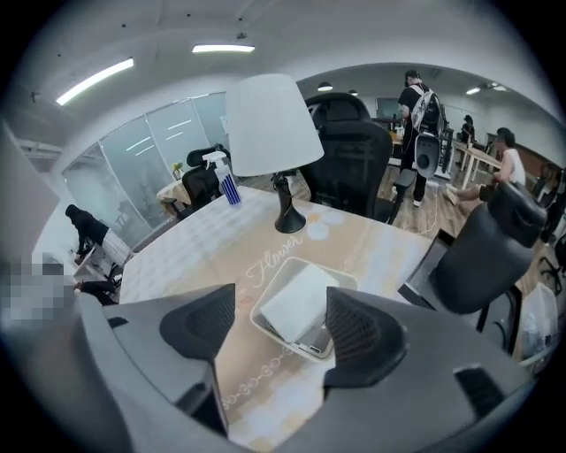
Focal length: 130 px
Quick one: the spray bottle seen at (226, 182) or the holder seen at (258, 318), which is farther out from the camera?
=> The spray bottle.
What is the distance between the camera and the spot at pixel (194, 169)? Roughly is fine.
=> 101 centimetres.
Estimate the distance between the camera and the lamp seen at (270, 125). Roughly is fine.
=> 20 centimetres.
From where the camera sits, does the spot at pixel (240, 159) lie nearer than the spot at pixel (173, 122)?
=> Yep.
